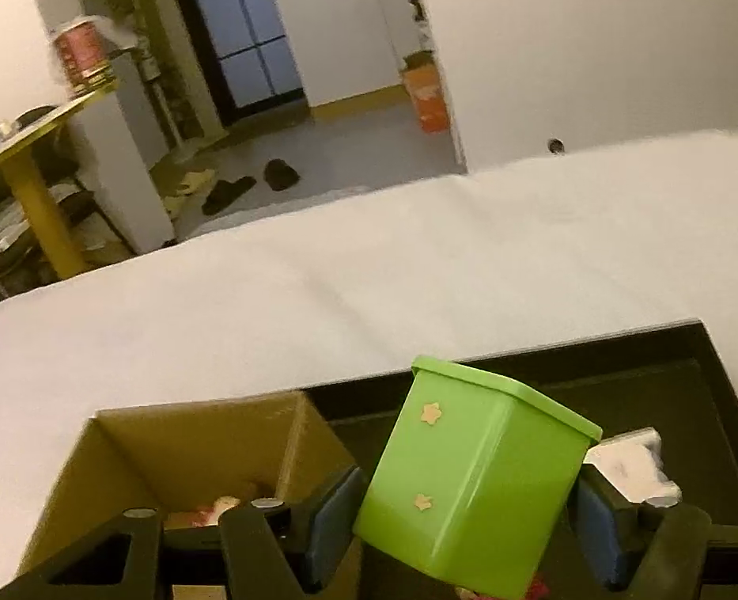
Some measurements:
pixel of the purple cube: no purple cube visible
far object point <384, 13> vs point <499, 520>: point <384, 13>
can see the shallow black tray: true
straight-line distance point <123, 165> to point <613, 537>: 192 centimetres
